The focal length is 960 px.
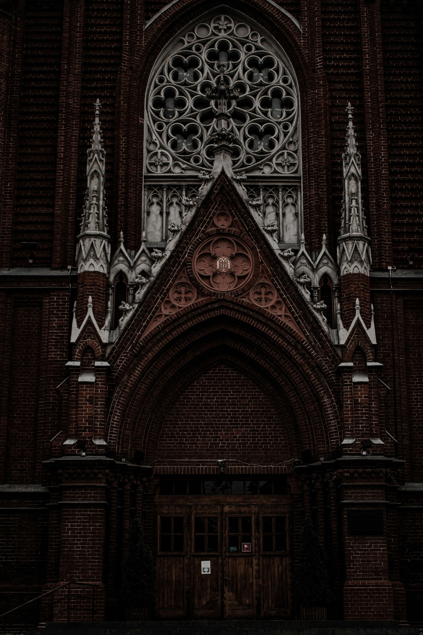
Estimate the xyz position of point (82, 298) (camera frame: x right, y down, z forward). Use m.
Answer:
(-2.80, -0.41, 20.83)

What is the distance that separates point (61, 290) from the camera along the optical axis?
2208cm

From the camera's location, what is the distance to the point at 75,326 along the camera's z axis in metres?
20.6

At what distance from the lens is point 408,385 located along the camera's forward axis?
21.8 m

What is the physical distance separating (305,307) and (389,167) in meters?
4.80

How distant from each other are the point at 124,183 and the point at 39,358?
15.6ft

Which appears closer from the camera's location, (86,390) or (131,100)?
(86,390)

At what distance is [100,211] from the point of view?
21.5 metres

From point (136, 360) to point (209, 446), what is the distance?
265cm

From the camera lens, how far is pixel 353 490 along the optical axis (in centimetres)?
1951

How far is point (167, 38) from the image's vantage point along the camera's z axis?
81.7ft

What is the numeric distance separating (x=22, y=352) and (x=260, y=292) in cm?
559

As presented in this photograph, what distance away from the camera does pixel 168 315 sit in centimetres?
2120

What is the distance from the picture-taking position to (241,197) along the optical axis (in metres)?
21.8

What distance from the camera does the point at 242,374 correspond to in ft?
72.6

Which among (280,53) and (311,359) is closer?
(311,359)

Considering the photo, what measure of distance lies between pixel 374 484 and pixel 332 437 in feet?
4.72

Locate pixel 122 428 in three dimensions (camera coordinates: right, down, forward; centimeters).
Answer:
(-193, 239, 2063)

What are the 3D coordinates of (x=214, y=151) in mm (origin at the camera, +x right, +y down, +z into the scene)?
(78, -4017, 23152)

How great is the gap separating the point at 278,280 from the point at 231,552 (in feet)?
19.9

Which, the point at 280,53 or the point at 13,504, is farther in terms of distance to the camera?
the point at 280,53
